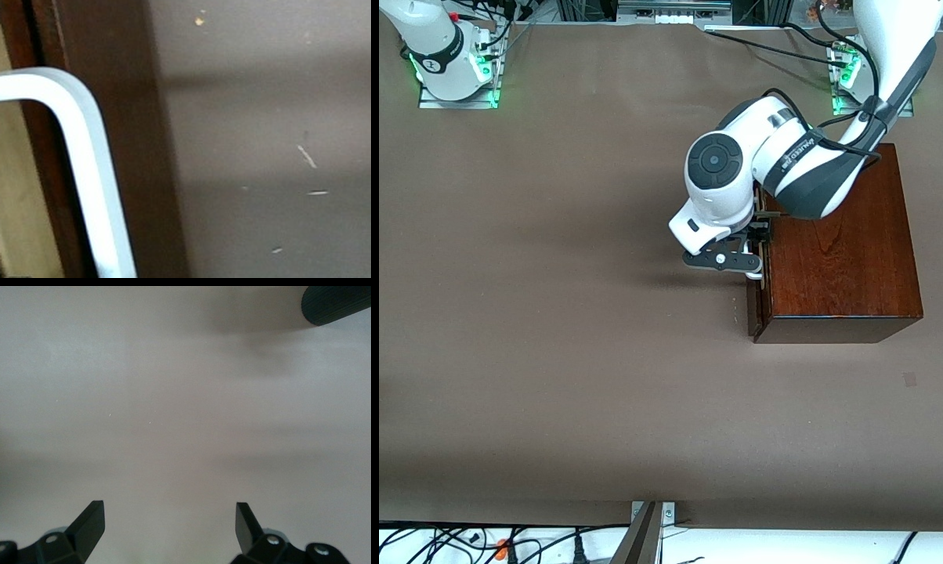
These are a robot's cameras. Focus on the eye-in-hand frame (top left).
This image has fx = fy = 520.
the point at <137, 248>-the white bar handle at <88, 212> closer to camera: the white bar handle at <88, 212>
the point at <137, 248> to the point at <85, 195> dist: 8 centimetres
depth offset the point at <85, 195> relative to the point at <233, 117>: -14 centimetres
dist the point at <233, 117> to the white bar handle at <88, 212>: 15 centimetres
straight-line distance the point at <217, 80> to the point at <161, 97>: 4 centimetres
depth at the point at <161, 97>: 31 centimetres
